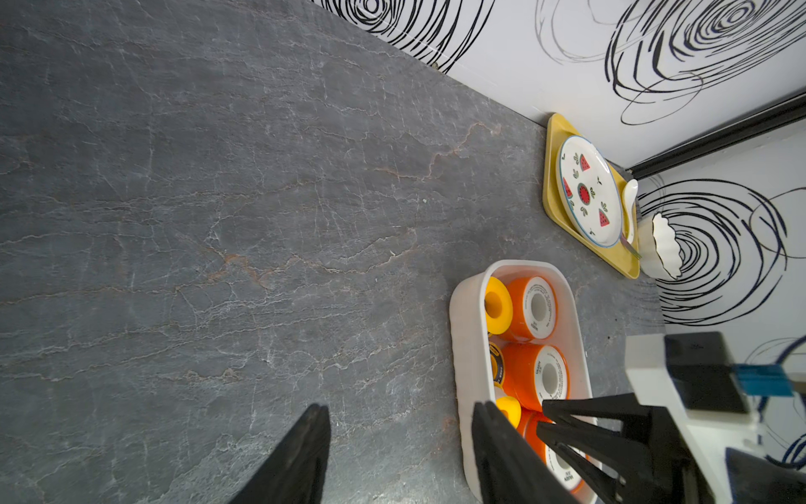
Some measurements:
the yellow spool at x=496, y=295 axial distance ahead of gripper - 20 cm
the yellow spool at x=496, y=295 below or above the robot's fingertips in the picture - Above
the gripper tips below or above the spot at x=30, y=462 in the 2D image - Above
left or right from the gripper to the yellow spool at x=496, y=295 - Right
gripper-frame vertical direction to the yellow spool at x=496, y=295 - Down
